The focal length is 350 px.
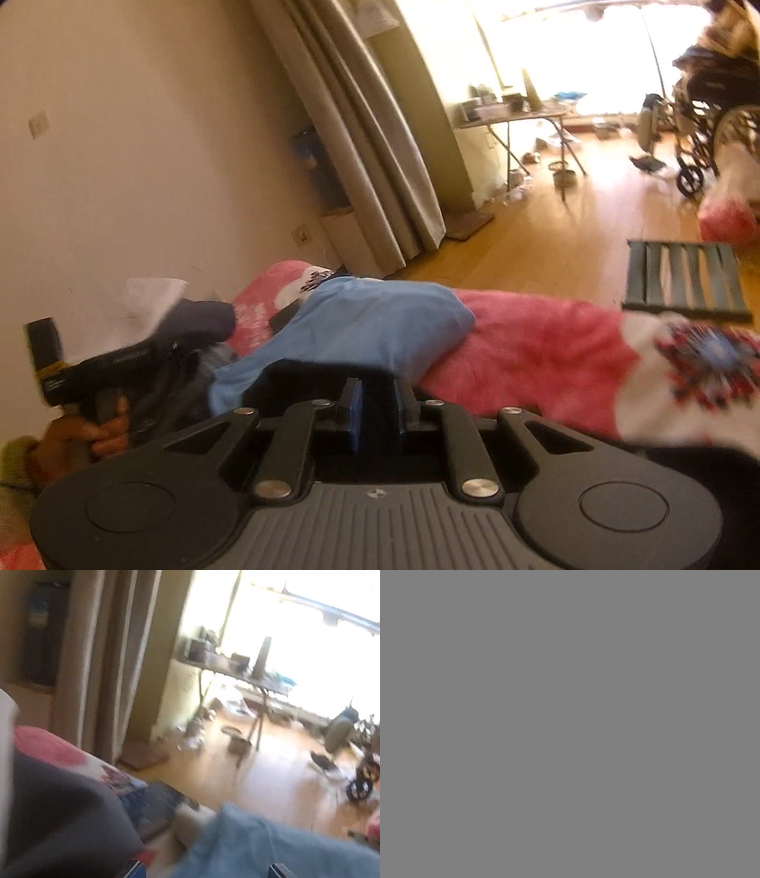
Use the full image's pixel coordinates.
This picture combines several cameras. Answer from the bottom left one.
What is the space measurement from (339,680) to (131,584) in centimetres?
181.2

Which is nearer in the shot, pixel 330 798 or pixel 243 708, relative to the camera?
pixel 330 798

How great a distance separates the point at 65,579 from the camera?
107.1cm

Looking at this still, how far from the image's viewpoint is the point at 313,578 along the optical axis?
2.34 metres

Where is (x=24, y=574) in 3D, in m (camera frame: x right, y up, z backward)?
(-0.546, 0.519, -1.015)

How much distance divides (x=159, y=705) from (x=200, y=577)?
0.62m

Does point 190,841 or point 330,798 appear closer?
point 190,841

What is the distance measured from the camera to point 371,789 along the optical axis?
63.68 inches

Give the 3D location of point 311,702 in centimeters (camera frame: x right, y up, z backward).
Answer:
(88.3, 17.7, -250.1)

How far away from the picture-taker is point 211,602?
1761mm

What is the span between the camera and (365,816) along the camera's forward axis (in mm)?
1528

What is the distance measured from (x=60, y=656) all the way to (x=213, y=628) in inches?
41.64

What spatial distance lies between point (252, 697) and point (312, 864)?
7.552 ft

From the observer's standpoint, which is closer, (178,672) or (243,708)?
(178,672)

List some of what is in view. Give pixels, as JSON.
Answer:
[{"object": "dark grey garment", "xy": [63, 826]}]

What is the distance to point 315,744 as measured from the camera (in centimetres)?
229.1

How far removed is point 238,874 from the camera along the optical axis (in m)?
0.25

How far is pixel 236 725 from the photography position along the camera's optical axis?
2205 millimetres
